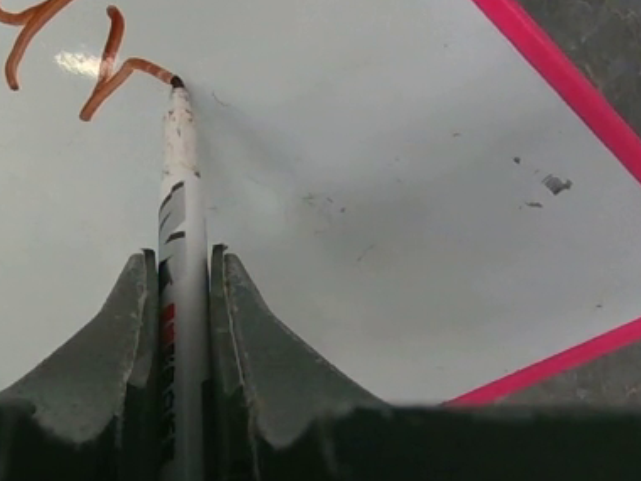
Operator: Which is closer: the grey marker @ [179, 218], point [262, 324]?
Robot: Point [262, 324] is in front.
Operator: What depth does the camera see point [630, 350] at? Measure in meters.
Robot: I'd estimate 0.474m.
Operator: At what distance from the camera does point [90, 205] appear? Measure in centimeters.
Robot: I'd estimate 20.5cm.
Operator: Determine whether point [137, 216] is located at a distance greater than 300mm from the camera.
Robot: No
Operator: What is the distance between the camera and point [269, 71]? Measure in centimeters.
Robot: Roughly 17.2cm from the viewpoint.
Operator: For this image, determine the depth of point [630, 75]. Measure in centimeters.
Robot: It's 43.7cm away.
